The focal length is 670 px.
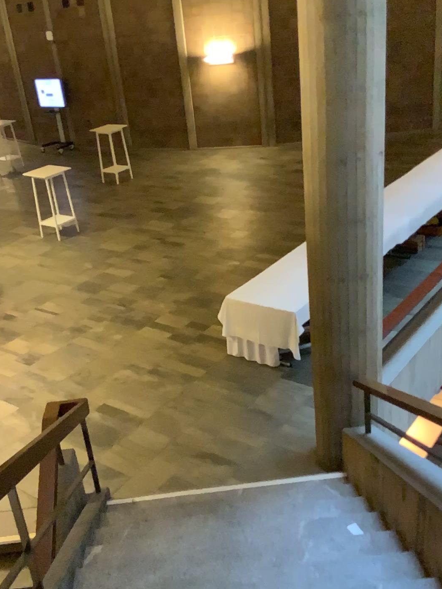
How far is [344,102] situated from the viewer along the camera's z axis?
13.9 ft

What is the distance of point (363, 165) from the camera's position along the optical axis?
4.41 meters

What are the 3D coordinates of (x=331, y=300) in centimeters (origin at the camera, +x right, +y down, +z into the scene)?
(79, 5, 478)

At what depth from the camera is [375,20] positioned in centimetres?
407

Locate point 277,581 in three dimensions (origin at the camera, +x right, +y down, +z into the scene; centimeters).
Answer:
(29, 148, 344)

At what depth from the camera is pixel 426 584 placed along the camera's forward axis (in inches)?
129

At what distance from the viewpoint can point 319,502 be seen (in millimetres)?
4701

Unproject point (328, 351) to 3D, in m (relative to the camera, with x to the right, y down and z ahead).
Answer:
(0.80, 0.42, 4.96)

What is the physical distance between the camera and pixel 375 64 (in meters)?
4.17

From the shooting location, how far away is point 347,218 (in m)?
4.54

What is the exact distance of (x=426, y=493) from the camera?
335cm

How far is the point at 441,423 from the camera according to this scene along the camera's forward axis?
3203mm
